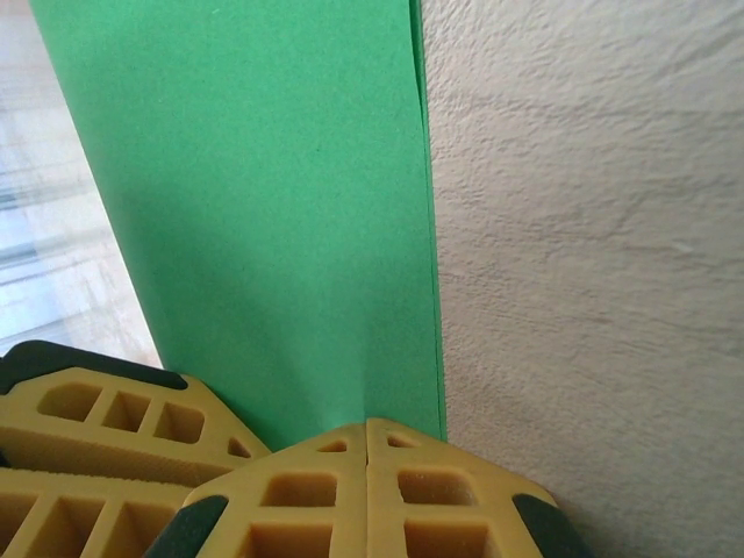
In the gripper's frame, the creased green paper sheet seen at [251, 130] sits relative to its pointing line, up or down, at 5.9 cm up.
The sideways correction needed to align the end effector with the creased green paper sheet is 2.2 cm left.
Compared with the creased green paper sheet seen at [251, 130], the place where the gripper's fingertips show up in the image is lower.
